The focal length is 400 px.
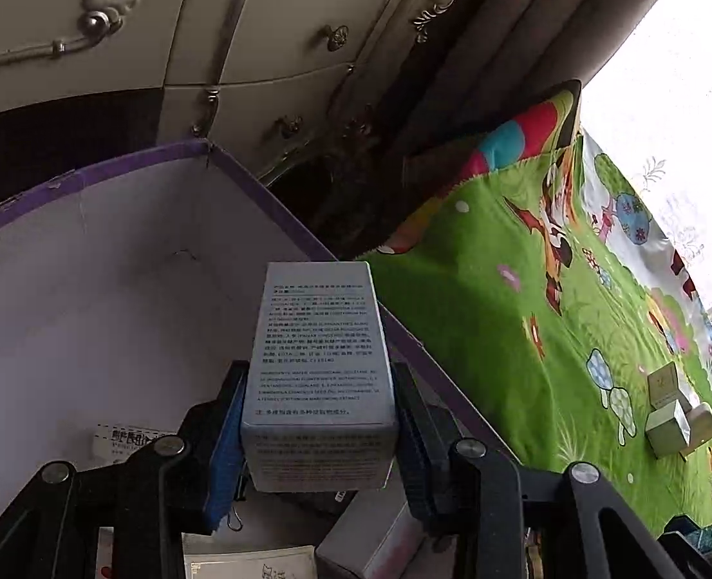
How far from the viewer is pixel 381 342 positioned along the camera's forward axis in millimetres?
123

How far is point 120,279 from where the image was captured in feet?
0.82

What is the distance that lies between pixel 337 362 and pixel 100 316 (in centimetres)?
21.2

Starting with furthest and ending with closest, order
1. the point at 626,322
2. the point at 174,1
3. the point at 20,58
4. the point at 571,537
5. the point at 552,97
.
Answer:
the point at 626,322 → the point at 552,97 → the point at 174,1 → the point at 20,58 → the point at 571,537

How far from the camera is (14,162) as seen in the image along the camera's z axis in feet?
0.65

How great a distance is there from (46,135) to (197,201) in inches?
5.13

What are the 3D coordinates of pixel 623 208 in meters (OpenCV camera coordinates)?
(0.487, -0.134, 0.588)

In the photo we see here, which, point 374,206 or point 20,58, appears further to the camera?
point 374,206

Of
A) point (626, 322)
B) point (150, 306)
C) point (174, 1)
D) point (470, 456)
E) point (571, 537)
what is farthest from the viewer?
point (626, 322)

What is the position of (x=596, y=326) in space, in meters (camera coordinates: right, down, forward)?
(0.248, 0.041, 0.354)

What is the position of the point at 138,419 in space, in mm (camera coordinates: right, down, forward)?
(-137, 86, 219)

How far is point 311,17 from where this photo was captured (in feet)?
0.89

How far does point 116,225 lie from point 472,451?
23.1cm

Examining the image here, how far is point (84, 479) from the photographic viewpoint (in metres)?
0.07

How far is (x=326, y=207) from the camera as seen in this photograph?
2.112 feet

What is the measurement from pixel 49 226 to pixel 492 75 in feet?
1.71

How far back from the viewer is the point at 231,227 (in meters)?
0.25

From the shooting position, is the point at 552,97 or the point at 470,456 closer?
the point at 470,456

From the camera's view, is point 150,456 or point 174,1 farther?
point 174,1

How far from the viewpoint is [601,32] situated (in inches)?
13.73

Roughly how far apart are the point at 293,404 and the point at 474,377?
14.7cm

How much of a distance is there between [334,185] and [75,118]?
0.43m

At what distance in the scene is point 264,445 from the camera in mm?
95
